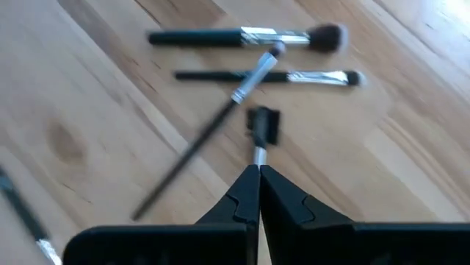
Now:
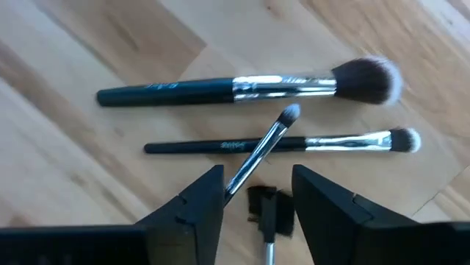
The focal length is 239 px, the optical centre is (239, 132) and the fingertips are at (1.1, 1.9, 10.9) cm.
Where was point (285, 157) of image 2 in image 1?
[274, 87]
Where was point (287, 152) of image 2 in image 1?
[275, 83]
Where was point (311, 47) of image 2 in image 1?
[294, 19]
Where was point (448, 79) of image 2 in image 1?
[378, 44]
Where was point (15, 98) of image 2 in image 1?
[83, 36]
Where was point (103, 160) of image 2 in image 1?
[141, 86]
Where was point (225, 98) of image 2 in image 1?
[234, 42]
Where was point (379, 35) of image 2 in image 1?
[337, 18]
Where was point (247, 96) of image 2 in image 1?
[250, 43]
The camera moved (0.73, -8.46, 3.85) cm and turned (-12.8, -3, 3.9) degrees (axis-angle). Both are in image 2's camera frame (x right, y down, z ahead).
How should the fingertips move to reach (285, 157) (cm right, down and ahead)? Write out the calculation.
Match in image 1: (274, 87)
Lens distortion: small
With the camera's turn undone = (274, 87) rotated by (12.8, 3, -3.9) degrees = (285, 25)
Disparity in y = 25 − 157 = -132 px
Pixels from centre = 25 − 132 = -107 px
Depth = (focal length × move down − pixels from centre × move ahead) / disparity = (239 × (-8.46) − (-107) × 3.85) / (-132) = (-2021.94 − (-411.95)) / (-132) = -1609.99 / (-132) = 12.2 cm
Right of the camera = (x − centre x) × depth / focal length = (285 − 239) × 12.2 / 239 = 2.3 cm
Down from the camera = (y − centre y) × depth / focal length = (157 − 132) × 12.2 / 239 = 1.3 cm
From the fingertips = (right, down, depth) − fingertips = (2.3, 1.3, 12.2) − (1.1, 1.9, 10.9) = (1.2, -0.6, 1.3) cm
Is that point where the fingertips would close? maybe
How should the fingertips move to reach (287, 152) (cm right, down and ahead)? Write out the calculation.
Match in image 1: (275, 83)
Lens distortion: small
With the camera's turn undone = (275, 83) rotated by (12.8, 3, -3.9) degrees = (286, 20)
Disparity in y = 20 − 152 = -132 px
Pixels from centre = 20 − 132 = -112 px
Depth = (focal length × move down − pixels from centre × move ahead) / disparity = (239 × (-8.46) − (-112) × 3.85) / (-132) = (-2021.94 − (-431.2)) / (-132) = -1590.74 / (-132) = 12.1 cm
Right of the camera = (x − centre x) × depth / focal length = (287 − 239) × 12.1 / 239 = 2.4 cm
Down from the camera = (y − centre y) × depth / focal length = (152 − 132) × 12.1 / 239 = 1.0 cm
From the fingertips = (right, down, depth) − fingertips = (2.4, 1.0, 12.1) − (1.1, 1.9, 10.9) = (1.3, -0.9, 1.2) cm
Is that point where the fingertips would close? maybe
